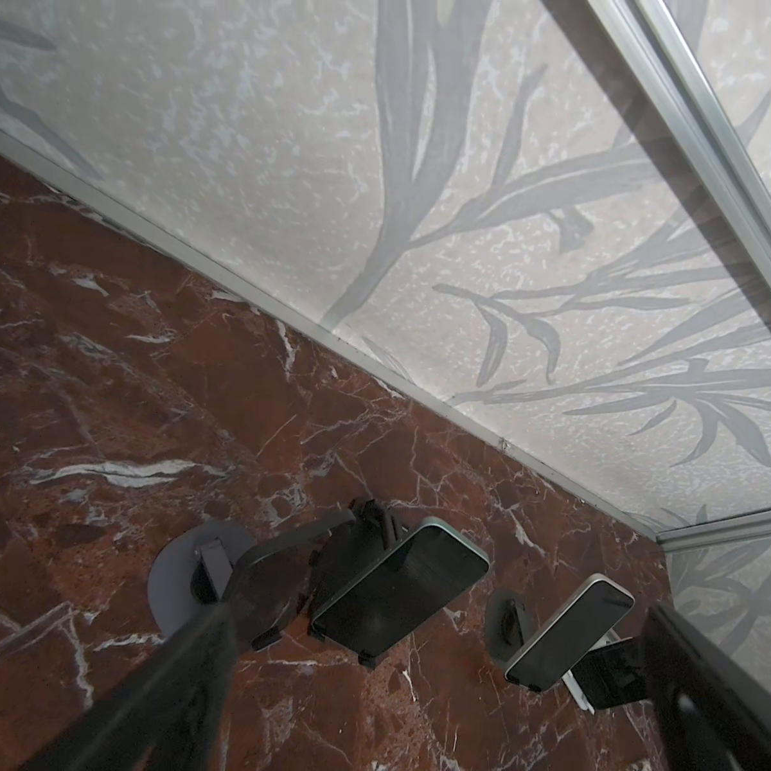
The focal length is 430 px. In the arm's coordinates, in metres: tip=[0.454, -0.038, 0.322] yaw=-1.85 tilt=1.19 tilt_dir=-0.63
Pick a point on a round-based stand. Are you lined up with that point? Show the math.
Round-based stand: at (172, 574)
Where the gripper would land if lowered straight down: (128, 676)
Gap right in the picture ≈ 0.008 m
Gap up in the picture ≈ 0.060 m
Picture right, in the arm's axes = (cos(yaw), sin(yaw)) = (cos(-1.85), sin(-1.85)) = (-0.276, -0.961)
Picture up, in the arm's axes = (-sin(yaw), cos(yaw)) = (0.961, -0.276)
Move = gap right × picture right + gap up × picture up = 0.008 × (-0.276, -0.961) + 0.060 × (0.961, -0.276) = (0.055, -0.024) m
Target = tip + move = (0.454, -0.038) + (0.055, -0.024) = (0.509, -0.062) m
Length of the move = √(0.055² + (-0.024)²) = 0.060 m
Lined up (within 0.02 m)? 0.060 ≥ 0.02, so no
